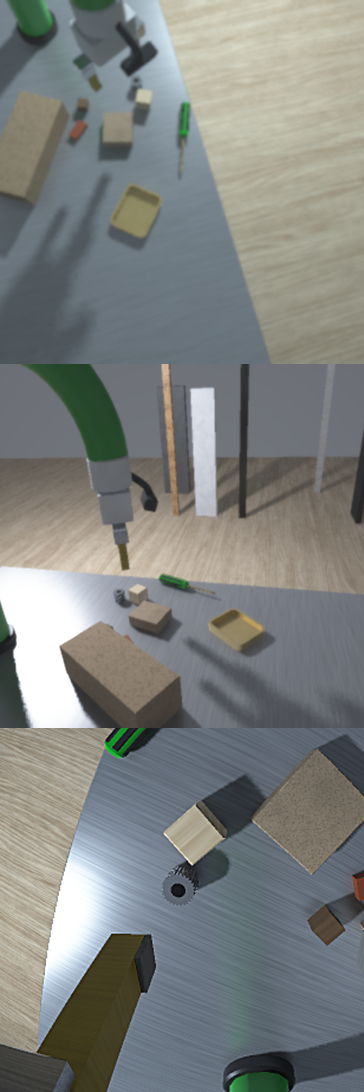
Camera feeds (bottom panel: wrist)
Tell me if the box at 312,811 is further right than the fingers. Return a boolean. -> True
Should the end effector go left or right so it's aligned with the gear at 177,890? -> Should be left.
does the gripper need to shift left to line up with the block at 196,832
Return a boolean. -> True
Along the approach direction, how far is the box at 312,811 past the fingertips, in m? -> 0.112 m along the approach axis.
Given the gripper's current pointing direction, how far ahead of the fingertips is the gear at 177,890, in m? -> That'd be 0.127 m.
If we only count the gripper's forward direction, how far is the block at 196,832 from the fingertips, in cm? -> The block at 196,832 is 10.7 cm ahead.
